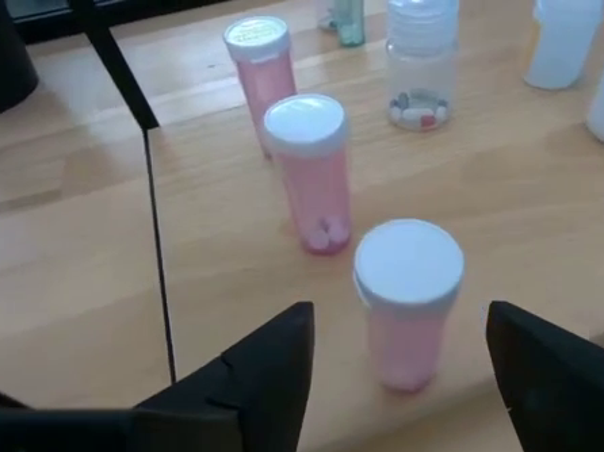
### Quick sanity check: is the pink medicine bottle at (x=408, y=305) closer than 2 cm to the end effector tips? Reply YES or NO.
YES

